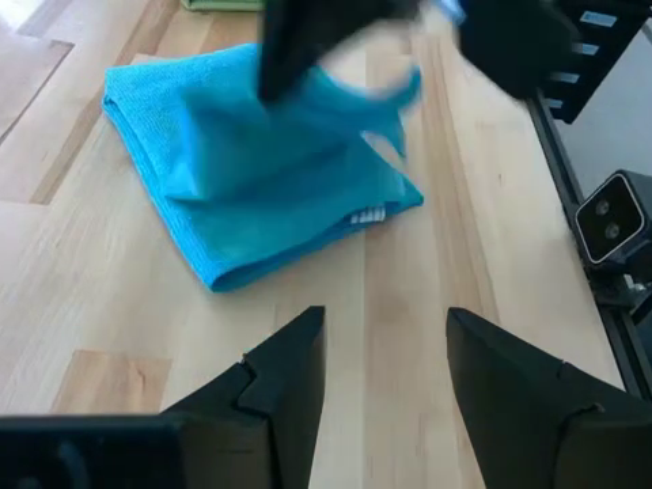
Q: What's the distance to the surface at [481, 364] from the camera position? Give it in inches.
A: 3.2in.
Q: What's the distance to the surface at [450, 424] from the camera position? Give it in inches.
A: 8.0in.
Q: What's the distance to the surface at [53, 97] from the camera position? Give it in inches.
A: 11.8in.
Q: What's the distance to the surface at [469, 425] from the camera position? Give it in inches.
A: 3.5in.
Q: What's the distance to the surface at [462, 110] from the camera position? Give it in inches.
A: 13.8in.
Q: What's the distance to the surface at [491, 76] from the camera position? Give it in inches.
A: 5.7in.
